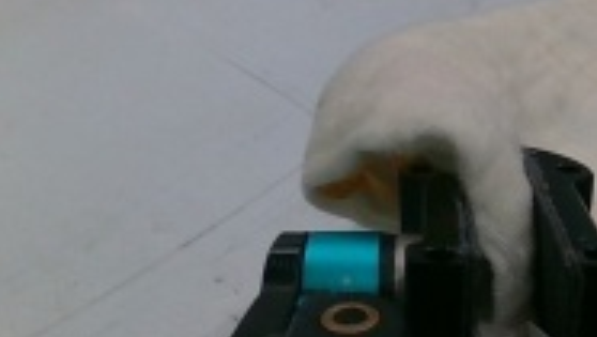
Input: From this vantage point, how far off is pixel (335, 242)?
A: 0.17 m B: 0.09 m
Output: B
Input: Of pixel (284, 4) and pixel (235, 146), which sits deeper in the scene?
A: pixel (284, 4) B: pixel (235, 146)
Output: A
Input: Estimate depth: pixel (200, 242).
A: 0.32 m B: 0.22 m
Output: B
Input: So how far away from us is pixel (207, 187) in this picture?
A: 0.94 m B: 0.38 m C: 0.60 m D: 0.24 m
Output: D
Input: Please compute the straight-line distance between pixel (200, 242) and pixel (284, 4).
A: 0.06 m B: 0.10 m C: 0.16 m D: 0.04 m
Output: C
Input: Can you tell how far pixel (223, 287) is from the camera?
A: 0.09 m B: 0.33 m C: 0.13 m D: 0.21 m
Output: D
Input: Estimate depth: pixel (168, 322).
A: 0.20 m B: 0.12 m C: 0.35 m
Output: A
